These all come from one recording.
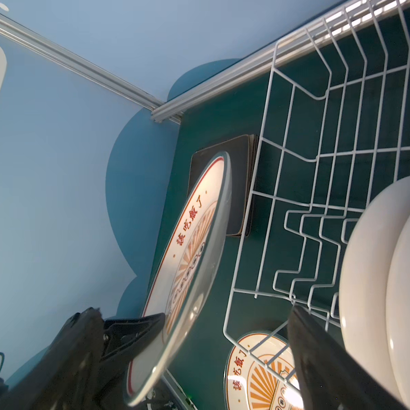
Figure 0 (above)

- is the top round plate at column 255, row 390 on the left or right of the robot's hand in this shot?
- right
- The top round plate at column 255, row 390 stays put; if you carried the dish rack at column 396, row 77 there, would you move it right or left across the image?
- left
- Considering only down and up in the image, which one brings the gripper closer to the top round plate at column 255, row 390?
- down
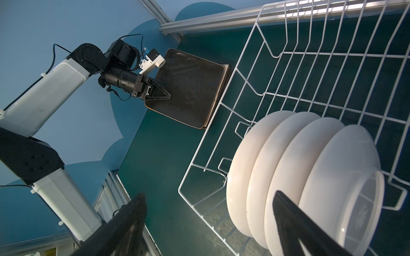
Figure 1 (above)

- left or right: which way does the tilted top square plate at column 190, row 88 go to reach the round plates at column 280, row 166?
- right
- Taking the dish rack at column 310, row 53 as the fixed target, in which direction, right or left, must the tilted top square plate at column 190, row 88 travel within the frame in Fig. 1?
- right
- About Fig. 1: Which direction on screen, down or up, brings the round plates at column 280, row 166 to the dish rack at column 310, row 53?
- up
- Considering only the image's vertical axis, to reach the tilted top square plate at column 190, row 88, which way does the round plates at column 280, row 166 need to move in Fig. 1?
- up
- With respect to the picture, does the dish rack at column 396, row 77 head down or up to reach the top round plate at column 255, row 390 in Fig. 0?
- down
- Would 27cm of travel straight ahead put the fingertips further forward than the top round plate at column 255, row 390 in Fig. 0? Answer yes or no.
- yes
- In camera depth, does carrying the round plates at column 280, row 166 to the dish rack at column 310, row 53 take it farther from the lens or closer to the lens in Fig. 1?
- farther
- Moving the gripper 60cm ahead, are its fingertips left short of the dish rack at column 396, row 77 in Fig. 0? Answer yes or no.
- no
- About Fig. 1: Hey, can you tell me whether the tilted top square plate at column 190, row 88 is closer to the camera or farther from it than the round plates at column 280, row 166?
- farther
